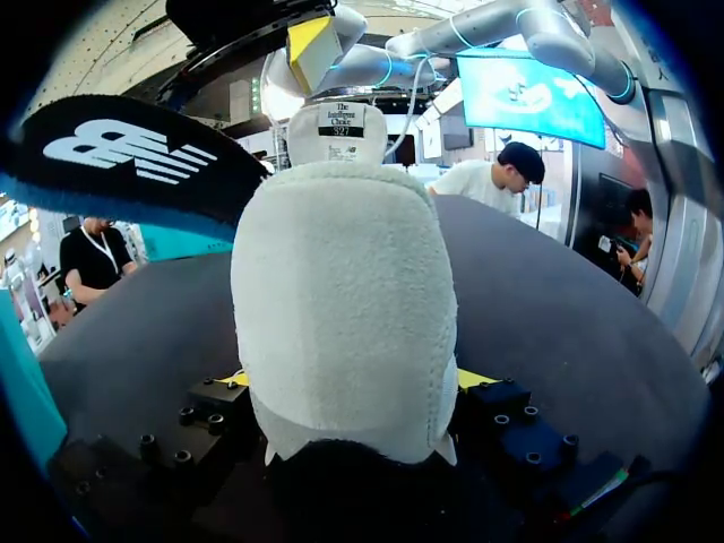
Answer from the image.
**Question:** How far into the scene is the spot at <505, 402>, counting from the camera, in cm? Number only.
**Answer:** 6.1

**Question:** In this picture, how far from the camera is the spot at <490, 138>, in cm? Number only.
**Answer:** 346.9

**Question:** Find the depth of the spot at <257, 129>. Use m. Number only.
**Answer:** 5.332

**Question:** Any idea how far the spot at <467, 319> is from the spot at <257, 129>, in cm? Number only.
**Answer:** 725.4

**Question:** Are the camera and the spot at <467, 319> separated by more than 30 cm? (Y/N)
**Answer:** N.

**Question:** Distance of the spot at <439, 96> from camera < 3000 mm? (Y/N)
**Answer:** N.

